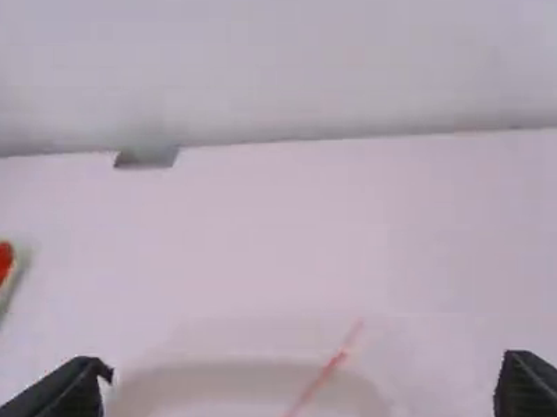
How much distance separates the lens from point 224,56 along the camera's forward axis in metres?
0.519

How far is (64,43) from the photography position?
20.69 inches

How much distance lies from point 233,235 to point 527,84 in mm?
316

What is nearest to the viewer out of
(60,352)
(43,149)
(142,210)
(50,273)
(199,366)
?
(199,366)

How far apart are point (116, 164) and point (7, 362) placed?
22.5 centimetres

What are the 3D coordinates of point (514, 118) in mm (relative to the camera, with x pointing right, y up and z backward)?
(239, 91, -540)

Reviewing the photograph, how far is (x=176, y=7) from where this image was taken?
490 mm

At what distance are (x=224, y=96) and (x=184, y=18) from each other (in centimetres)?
8.7

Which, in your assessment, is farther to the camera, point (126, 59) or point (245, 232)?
point (126, 59)

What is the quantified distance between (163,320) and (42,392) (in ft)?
1.171

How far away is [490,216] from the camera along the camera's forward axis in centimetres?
45.6

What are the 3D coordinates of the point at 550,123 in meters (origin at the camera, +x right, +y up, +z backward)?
(0.277, 0.087, -0.539)

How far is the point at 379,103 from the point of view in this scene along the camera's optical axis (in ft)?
1.775

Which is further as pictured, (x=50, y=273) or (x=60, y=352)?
(x=50, y=273)

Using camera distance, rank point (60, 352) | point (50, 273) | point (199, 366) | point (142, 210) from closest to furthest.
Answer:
point (199, 366), point (60, 352), point (50, 273), point (142, 210)

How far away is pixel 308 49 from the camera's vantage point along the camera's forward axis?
507 mm

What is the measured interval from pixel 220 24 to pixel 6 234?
279mm

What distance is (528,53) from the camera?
0.491 meters

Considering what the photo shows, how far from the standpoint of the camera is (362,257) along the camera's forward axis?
0.444 m

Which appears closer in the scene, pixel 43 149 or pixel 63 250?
pixel 63 250

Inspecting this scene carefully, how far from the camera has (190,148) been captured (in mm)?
577

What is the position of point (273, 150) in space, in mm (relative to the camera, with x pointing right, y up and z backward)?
(-5, 59, -555)

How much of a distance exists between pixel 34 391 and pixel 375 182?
0.442m
